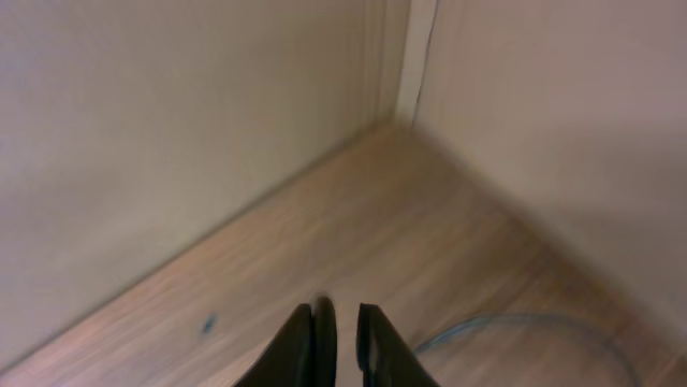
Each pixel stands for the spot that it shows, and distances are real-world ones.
How far does point (164,171) sit from point (171,263)?
14.3 cm.

How far does point (516,176) sit from point (60,274)?
46.8 cm.

How far does point (549,190) sit from point (243,160)?
32.9 cm.

